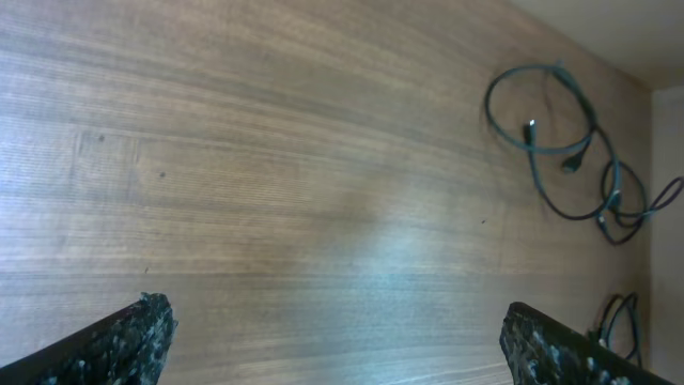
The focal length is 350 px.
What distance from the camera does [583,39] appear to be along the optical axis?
576mm

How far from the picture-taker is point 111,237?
0.254m

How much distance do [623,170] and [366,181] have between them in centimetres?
58.8

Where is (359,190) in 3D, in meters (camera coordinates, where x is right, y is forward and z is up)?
(0.018, 0.362, 0.003)

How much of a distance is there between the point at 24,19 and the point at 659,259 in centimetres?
100.3

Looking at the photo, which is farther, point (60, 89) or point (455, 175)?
point (455, 175)

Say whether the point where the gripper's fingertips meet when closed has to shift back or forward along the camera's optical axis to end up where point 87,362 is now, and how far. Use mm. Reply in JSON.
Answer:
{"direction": "back", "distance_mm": 31}

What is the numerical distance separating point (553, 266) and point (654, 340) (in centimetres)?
38.0

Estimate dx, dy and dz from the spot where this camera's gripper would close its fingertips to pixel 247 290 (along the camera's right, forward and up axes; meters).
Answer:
(-0.082, 0.206, -0.051)

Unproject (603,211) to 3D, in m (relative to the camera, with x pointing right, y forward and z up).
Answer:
(0.466, 0.613, -0.032)

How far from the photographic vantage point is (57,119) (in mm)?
241

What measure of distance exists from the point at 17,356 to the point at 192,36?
261 mm

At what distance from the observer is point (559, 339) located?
72 mm

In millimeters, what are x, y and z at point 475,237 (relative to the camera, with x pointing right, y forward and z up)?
(171, 446, -57)

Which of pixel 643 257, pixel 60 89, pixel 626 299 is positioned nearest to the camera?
pixel 60 89

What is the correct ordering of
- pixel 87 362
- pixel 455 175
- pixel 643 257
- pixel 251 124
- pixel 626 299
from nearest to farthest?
pixel 87 362 < pixel 251 124 < pixel 455 175 < pixel 626 299 < pixel 643 257

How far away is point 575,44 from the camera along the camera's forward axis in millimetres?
584

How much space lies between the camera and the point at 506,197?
479 millimetres

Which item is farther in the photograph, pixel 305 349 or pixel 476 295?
pixel 476 295

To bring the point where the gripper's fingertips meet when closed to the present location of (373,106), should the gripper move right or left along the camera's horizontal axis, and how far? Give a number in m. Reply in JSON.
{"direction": "right", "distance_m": 0.034}

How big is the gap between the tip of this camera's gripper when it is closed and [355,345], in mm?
286

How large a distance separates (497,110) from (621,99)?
1.243ft

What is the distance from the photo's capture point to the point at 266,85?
1.038ft

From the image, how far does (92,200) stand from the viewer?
249 mm

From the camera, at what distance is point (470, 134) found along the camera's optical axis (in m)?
0.448

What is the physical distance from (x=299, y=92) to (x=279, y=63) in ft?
0.104

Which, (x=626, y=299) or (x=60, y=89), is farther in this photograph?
(x=626, y=299)
